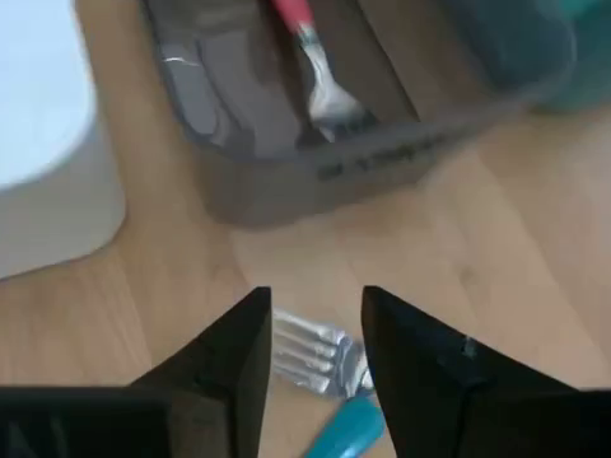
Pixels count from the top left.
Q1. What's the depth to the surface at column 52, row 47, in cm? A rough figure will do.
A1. 11 cm.

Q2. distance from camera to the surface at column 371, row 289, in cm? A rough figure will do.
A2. 11 cm.

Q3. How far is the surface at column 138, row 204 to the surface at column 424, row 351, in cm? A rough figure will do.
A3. 15 cm.

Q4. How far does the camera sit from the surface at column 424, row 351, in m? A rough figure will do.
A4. 0.07 m.

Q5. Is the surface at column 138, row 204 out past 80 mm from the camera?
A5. Yes.

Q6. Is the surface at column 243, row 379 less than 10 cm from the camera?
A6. Yes.

